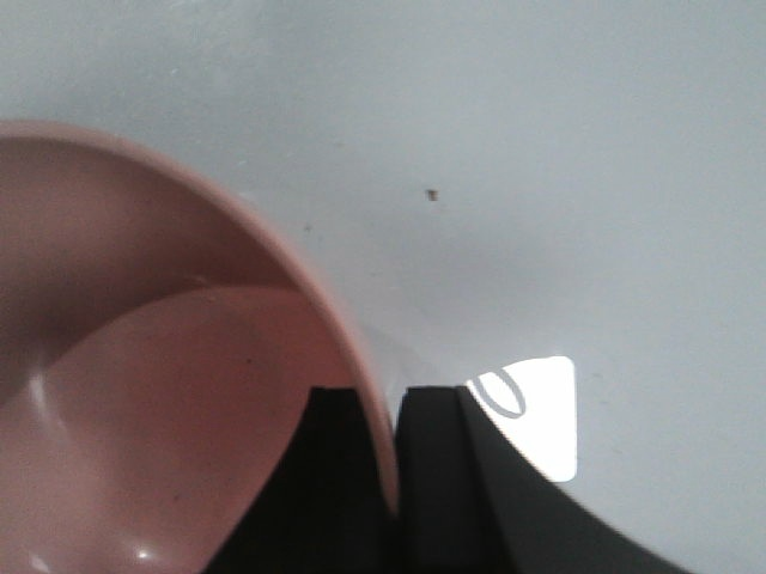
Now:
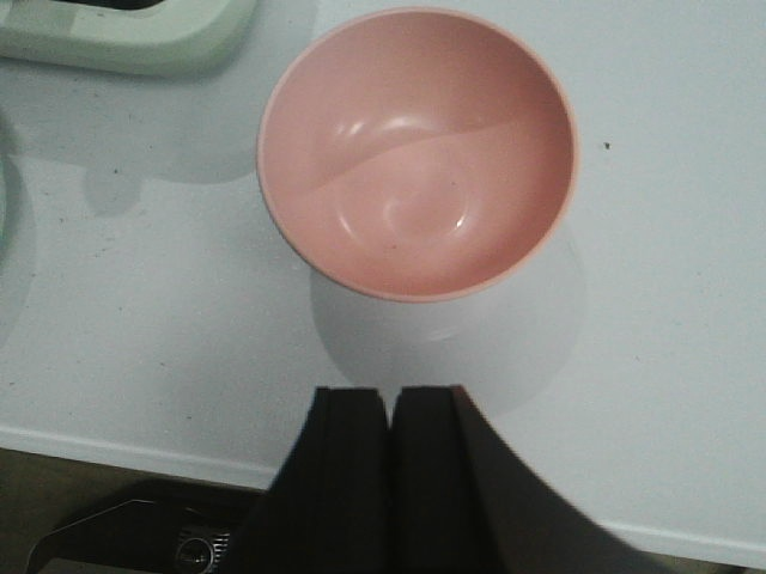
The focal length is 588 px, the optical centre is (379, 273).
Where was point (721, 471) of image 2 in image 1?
out of view
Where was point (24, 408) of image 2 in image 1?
out of view
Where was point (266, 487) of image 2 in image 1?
out of view
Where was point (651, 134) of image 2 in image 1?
[502, 164]
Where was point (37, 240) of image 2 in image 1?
out of view
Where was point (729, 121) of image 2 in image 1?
[621, 115]
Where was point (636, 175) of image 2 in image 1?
[485, 239]
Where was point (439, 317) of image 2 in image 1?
hidden
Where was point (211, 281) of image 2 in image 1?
out of view
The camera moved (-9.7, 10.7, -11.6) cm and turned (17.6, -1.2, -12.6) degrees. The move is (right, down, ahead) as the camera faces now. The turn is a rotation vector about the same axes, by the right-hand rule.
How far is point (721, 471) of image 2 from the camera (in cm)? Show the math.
In image 1: out of view, so can't triangulate
Estimated depth ≈ 26.6 cm
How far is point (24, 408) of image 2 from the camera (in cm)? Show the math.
In image 1: out of view, so can't triangulate
Estimated depth ≈ 28.3 cm
